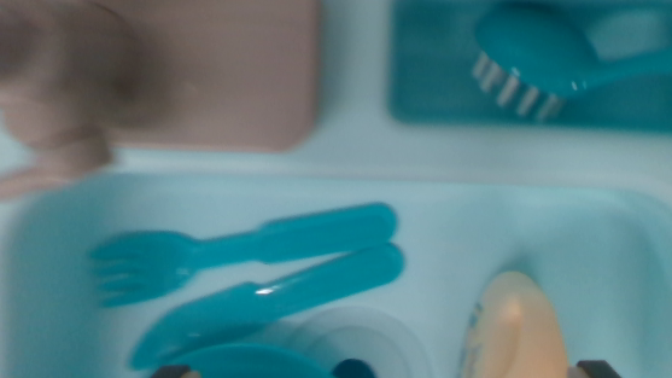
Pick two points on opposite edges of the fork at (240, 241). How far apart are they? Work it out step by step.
Actual span ~ 10.7 cm
Edge pixels: (95, 276), (389, 207)
Span in pixels = sqrt((389 - 95)**2 + (276 - 207)**2) = 302 px
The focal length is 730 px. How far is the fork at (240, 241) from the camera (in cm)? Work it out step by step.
Depth = focal length * actual span / span in pixels = 730 * 10.7 / 302 = 25.9 cm
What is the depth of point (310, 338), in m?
0.27
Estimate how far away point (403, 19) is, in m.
0.23
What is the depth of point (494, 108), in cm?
22.4
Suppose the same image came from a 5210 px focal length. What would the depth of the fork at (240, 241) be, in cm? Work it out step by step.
Depth = focal length * actual span / span in pixels = 5210 * 10.7 / 302 = 184.6 cm
